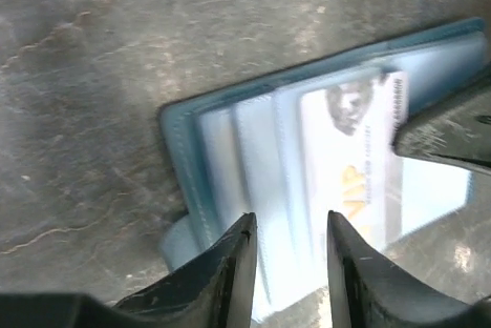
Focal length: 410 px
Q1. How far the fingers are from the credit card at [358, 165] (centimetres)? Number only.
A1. 4.9

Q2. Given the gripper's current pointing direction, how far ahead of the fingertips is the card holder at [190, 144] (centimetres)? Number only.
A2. 1.8

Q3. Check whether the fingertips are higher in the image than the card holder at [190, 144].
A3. no

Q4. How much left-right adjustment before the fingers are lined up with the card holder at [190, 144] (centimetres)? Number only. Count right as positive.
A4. -3.4

